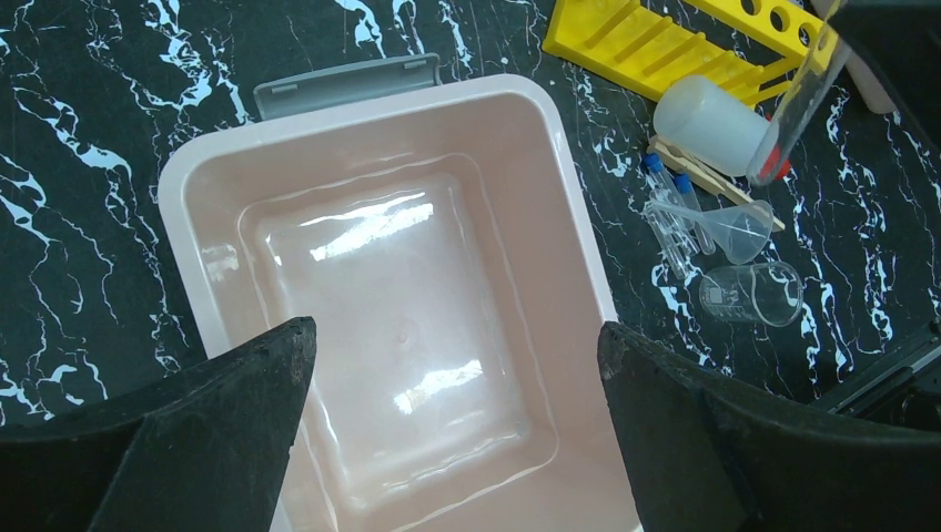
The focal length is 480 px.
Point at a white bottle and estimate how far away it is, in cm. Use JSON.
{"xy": [704, 121], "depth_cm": 41.3}
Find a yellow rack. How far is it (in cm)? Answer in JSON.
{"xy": [625, 41], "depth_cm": 43.6}
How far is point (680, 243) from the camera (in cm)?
47.2
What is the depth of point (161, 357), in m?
0.343
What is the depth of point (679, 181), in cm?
46.4
